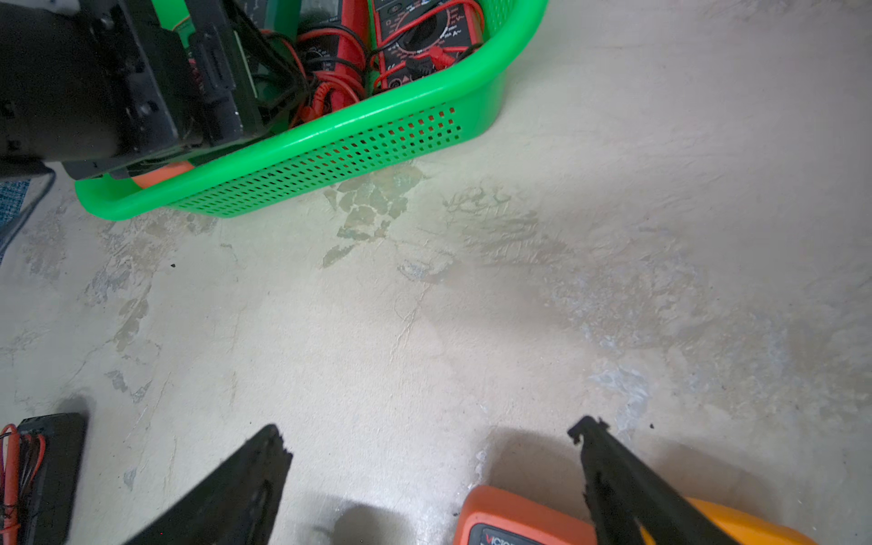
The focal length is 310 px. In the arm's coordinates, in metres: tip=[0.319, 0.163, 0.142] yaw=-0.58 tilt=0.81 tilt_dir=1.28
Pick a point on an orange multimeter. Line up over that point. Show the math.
Orange multimeter: pixel (501, 519)
Spot straight below the gripper: (485, 407)
Error right in the image: about 0.012 m
Error up in the image: about -0.045 m
Image right, in the arm's axes = (cos(yaw), sin(yaw)) = (cos(-0.58), sin(-0.58)) = (0.836, -0.548)
Image up, in the arm's axes = (-sin(yaw), cos(yaw)) = (0.548, 0.836)
Move = error right * image right + error up * image up = 0.012 * (0.836, -0.548) + (-0.045) * (0.548, 0.836) = (-0.015, -0.044) m
Target = tip + move = (0.319, 0.163) + (-0.015, -0.044) = (0.304, 0.119) m
Distance to move = sqrt((-0.015)^2 + (-0.044)^2) = 0.046 m
Already lined up (within 0.02 m)? 0.046 >= 0.02, so no
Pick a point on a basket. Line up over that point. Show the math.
Basket: pixel (443, 108)
Spot straight below the gripper: (485, 407)
Error right in the image: about -0.010 m
Error up in the image: about 0.179 m
Image right, in the arm's axes = (cos(yaw), sin(yaw)) = (cos(-0.58), sin(-0.58)) = (0.836, -0.548)
Image up, in the arm's axes = (-sin(yaw), cos(yaw)) = (0.548, 0.836)
Move = error right * image right + error up * image up = -0.010 * (0.836, -0.548) + 0.179 * (0.548, 0.836) = (0.090, 0.155) m
Target = tip + move = (0.319, 0.163) + (0.090, 0.155) = (0.409, 0.318) m
Distance to move = sqrt(0.090^2 + 0.155^2) = 0.179 m
Already lined up (within 0.02 m)? 0.179 >= 0.02, so no
